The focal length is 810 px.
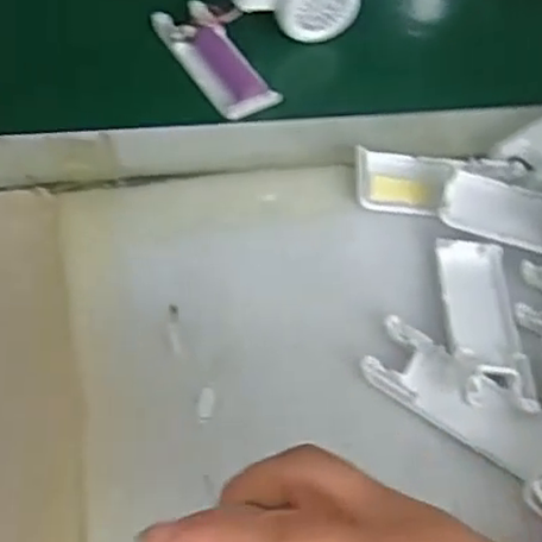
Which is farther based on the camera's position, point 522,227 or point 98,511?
point 522,227

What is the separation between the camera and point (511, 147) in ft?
1.72

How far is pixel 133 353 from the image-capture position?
1.403ft

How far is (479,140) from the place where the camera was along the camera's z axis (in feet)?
1.74

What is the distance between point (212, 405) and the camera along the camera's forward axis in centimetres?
42.1

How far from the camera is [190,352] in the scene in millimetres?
432

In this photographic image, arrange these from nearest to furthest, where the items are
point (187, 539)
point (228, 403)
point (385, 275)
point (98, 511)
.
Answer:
point (187, 539)
point (98, 511)
point (228, 403)
point (385, 275)

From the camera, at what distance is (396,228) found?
0.48 meters

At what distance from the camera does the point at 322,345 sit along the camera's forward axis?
17.69 inches

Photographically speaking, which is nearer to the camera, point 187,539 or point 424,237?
point 187,539

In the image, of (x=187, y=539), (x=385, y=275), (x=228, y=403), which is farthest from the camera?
(x=385, y=275)

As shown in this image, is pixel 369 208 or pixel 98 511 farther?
pixel 369 208

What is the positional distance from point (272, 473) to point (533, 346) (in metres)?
0.22

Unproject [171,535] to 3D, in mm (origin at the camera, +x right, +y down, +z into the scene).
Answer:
(-31, 82, 259)

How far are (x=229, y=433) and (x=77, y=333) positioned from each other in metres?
0.10

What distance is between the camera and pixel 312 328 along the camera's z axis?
453mm

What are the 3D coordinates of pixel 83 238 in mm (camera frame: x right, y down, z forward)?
(-106, -18, 455)

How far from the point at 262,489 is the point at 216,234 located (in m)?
0.21

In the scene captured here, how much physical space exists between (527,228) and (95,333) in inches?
9.98

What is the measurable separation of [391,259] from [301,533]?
0.24 meters

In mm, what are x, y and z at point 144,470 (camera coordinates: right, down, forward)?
(-61, 96, 397)

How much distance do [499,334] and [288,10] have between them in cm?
25.8

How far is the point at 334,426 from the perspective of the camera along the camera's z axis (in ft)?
1.42
